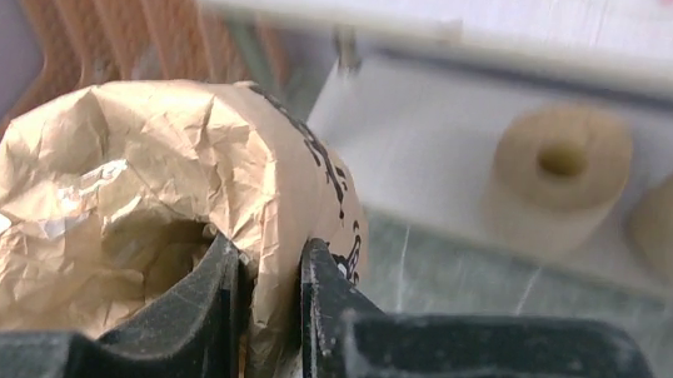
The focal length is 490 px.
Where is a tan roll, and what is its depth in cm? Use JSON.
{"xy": [562, 157], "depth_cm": 42.3}
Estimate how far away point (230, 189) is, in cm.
12.7
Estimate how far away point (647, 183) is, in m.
0.494
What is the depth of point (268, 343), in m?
0.120
